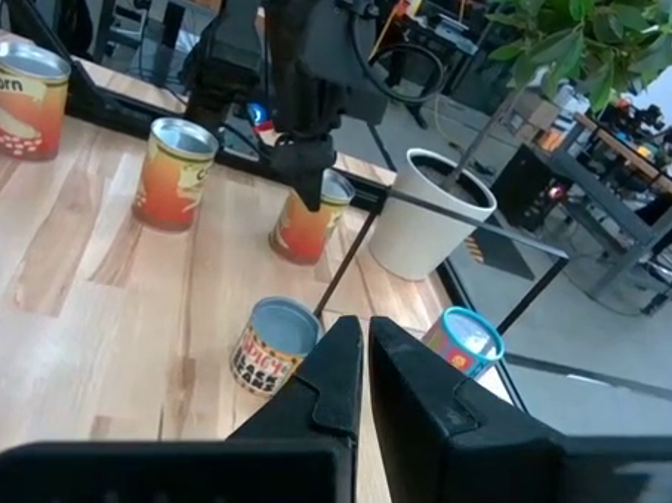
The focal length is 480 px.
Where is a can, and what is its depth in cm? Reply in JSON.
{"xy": [30, 71], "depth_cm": 45.4}
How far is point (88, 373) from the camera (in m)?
0.352
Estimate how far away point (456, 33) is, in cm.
394.8
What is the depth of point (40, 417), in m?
0.314
